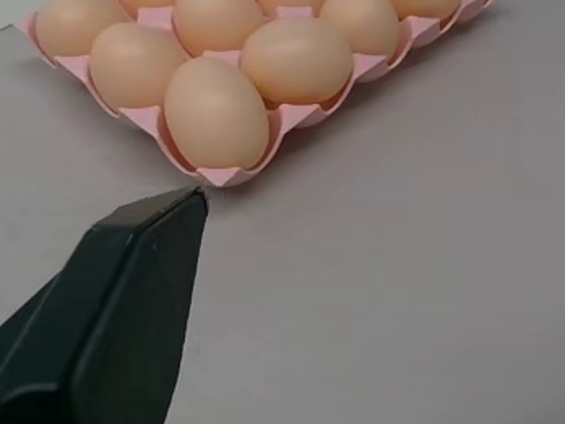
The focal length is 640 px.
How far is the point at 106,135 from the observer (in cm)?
29.7

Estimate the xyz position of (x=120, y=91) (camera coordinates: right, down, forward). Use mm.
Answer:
(-65, -49, 266)

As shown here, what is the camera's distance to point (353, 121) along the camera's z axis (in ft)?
1.023

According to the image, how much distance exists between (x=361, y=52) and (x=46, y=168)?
0.146 meters

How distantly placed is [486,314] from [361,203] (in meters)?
0.071

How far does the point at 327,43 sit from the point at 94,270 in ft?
0.714

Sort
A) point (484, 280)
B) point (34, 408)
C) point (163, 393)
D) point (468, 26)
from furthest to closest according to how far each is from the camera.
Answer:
point (468, 26), point (484, 280), point (163, 393), point (34, 408)

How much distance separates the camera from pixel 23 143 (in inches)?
11.53

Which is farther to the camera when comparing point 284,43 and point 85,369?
point 284,43

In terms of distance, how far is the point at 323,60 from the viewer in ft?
0.882

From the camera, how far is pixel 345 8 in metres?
0.290

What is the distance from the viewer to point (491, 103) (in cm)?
32.0

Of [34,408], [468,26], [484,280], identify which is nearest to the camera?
[34,408]

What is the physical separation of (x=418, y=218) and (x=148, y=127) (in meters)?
0.118

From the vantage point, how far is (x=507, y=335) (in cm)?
23.5

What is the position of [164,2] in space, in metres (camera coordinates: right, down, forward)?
(-0.055, -0.099, 0.305)

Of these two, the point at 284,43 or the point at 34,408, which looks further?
the point at 284,43

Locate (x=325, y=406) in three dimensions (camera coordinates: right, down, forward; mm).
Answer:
(15, 65, 219)

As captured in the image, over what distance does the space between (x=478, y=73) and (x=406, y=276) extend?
0.142m

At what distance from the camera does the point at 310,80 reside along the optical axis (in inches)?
10.57

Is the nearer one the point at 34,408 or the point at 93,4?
the point at 34,408

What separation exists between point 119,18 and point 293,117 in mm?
98

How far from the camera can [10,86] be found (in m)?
0.316
